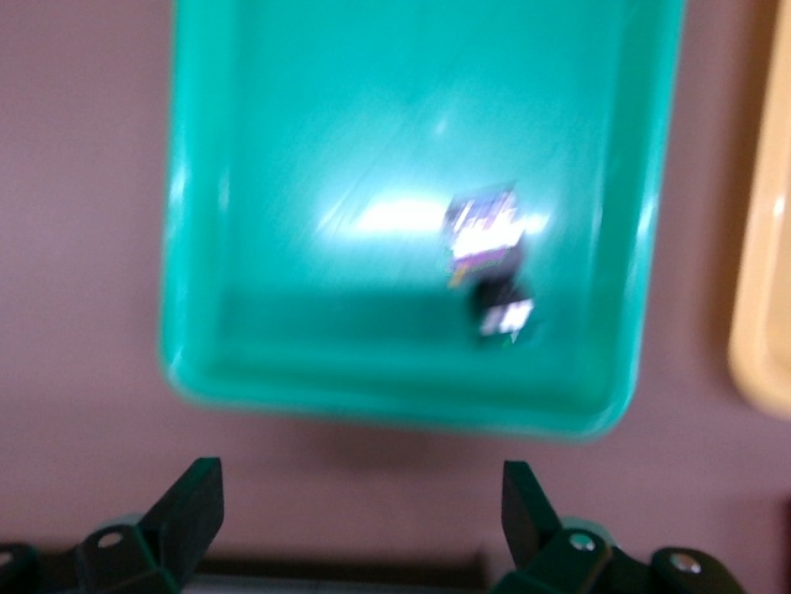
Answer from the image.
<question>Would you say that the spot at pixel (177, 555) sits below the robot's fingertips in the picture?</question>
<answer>yes</answer>
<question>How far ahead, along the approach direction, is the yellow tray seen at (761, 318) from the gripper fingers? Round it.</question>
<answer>8 centimeters</answer>
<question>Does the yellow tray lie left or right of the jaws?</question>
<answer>right</answer>
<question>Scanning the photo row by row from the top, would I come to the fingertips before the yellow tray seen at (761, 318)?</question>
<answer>no</answer>
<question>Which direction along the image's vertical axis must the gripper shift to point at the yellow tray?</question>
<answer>up</answer>
